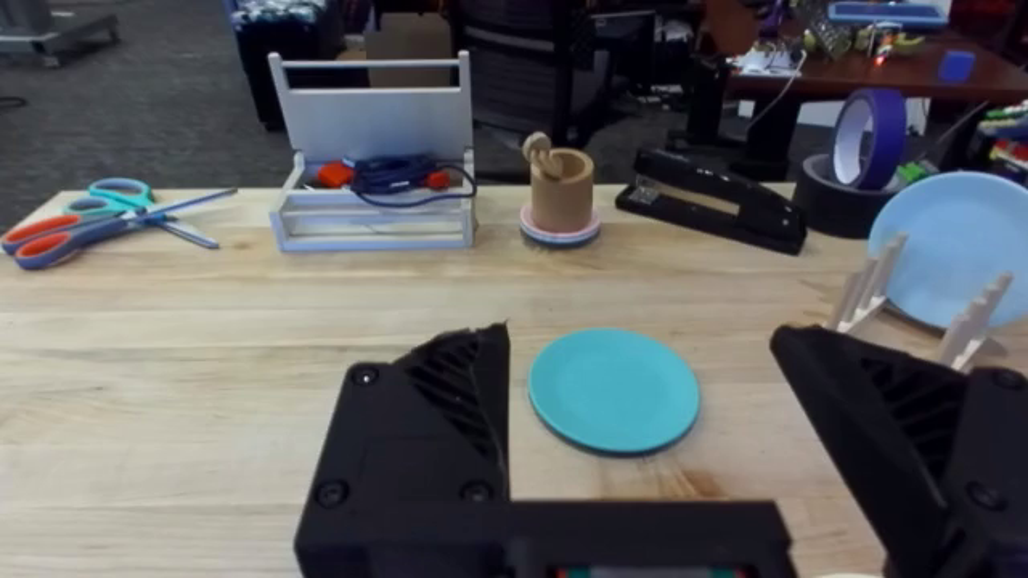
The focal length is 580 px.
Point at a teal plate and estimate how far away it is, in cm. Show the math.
Location: (612, 384)
Endpoints: (529, 391), (697, 391)
Size in pixels = 697 - 529 = 168 px
Actual size ≈ 11.3 cm
Distance from the camera = focal length * actual size / size in pixels = 580 * 11.3 / 168 = 39.0 cm
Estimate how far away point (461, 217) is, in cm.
53.8
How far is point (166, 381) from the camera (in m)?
0.414
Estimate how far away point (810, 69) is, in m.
1.359
